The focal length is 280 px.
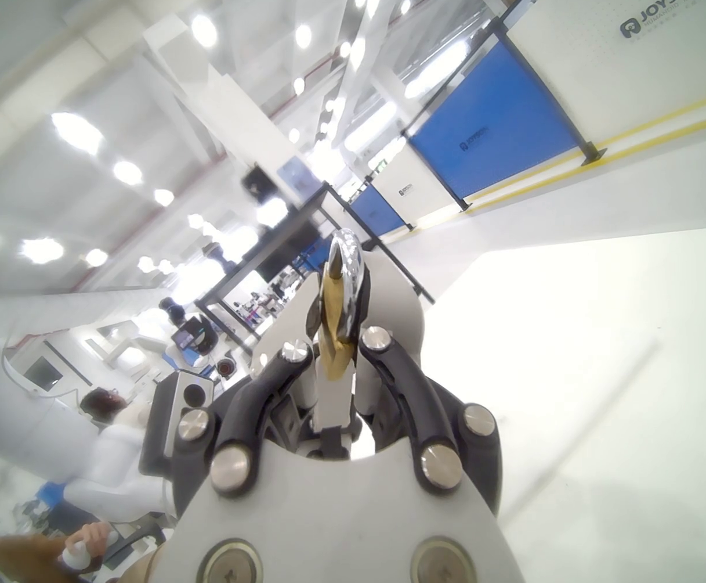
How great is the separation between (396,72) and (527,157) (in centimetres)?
396.0

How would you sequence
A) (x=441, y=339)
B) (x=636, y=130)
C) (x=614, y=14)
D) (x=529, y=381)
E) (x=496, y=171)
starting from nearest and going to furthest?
(x=529, y=381) → (x=441, y=339) → (x=614, y=14) → (x=636, y=130) → (x=496, y=171)

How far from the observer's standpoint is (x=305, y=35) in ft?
11.351

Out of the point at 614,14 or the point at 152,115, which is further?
the point at 152,115

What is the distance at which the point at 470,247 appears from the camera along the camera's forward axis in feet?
7.932

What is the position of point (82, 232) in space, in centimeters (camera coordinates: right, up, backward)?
(-390.0, 83.6, -368.7)

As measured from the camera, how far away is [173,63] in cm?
229.7

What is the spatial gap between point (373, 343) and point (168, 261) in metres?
6.106

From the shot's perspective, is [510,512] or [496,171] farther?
[496,171]

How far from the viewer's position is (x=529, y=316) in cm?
42.4

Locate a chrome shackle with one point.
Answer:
(348, 273)

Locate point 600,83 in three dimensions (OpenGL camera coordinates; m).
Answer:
(1.510, 1.258, -1.549)

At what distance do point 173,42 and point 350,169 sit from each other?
3.510 metres

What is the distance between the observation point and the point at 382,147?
5.309m

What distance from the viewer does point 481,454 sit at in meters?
0.064

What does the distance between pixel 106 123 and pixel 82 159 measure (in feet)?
1.819

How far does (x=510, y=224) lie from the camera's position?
214.8 centimetres

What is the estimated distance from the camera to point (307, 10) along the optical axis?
315.1 cm
